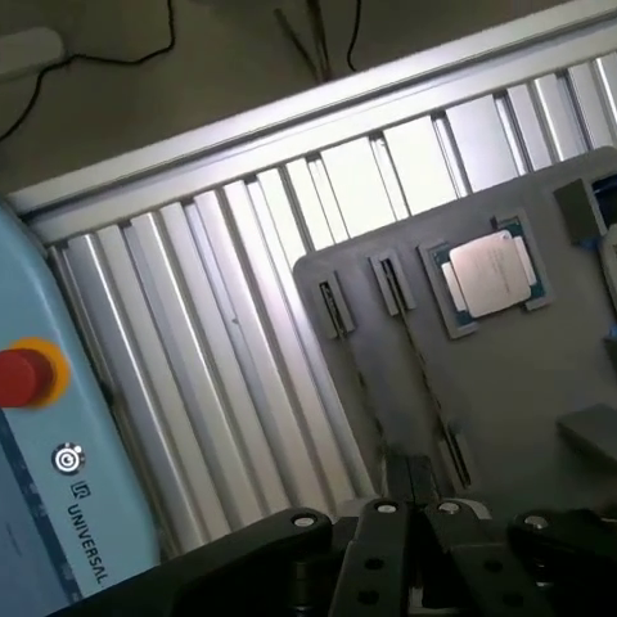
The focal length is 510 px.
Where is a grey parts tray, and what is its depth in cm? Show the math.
Position in the image: (504, 373)
Edges: (348, 413), (615, 319)
Apparent span = √((615 − 348)² + (413 − 319)²) = 283 px
Real span ≈ 17.0 cm
Distance = focal length × real span ÷ apparent span = 510 × 17.0 ÷ 283 = 30.6 cm
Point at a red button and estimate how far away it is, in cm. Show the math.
Position in the image: (16, 378)
Edges: (16, 350), (16, 406)
Apparent span = 406 − 350 = 56 px
Real span ≈ 2.8 cm
Distance = focal length × real span ÷ apparent span = 510 × 2.8 ÷ 56 = 25.5 cm
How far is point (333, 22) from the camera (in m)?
1.141
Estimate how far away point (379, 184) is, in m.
0.307
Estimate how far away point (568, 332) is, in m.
0.303
